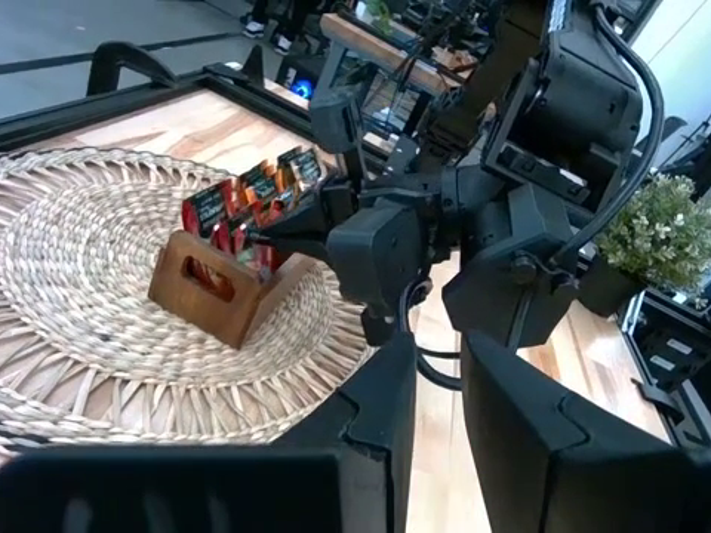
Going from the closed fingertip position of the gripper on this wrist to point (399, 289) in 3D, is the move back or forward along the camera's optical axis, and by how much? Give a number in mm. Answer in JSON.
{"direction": "forward", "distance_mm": 180}

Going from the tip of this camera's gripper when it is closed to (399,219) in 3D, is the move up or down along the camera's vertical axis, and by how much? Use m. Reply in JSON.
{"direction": "up", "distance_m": 0.048}

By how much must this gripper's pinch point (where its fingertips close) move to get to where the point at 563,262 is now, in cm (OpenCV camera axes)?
(8.2, -2.2, 11.8)

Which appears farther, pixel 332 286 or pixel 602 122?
pixel 332 286

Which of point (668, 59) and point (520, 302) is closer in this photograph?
point (520, 302)

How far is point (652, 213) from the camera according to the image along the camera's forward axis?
604 mm

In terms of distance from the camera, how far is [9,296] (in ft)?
1.064

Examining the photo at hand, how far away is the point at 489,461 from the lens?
0.265ft

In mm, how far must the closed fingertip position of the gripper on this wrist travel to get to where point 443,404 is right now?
323

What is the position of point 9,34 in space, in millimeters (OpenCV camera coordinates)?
(-1724, -1162, 2557)

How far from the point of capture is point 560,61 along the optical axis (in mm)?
255

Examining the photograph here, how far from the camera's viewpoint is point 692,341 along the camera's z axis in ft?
2.616

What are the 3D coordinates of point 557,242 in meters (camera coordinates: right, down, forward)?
(0.097, -0.012, 0.222)

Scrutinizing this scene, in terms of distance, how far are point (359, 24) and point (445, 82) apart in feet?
1.572

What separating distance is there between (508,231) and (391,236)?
6.9 cm

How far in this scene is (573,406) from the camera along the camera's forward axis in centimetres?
6.7

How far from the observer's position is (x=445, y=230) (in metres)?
0.307

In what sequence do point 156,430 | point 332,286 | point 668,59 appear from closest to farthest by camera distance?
point 156,430 < point 332,286 < point 668,59

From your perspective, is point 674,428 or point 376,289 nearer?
point 376,289

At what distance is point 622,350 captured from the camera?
2.108 feet

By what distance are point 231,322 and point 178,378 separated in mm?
54

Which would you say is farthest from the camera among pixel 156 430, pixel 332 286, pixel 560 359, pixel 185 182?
pixel 560 359

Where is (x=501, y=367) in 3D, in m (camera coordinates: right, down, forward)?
(0.026, 0.018, 0.082)

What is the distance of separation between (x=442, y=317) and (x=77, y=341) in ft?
1.108

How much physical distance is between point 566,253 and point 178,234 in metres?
0.252

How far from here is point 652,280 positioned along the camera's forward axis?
634 mm

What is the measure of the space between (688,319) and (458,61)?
163.6cm
